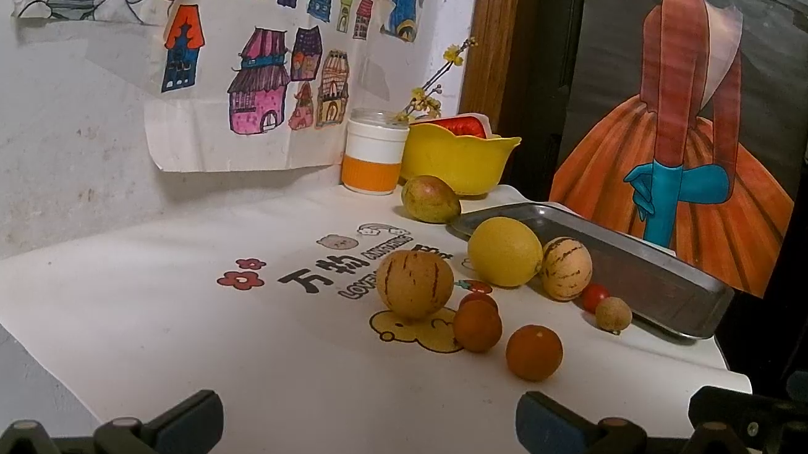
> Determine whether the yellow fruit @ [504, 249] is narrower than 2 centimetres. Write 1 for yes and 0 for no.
0
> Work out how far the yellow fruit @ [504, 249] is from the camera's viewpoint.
about 35.2 centimetres
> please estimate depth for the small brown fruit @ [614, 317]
about 31.3 centimetres
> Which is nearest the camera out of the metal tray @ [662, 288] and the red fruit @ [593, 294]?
the red fruit
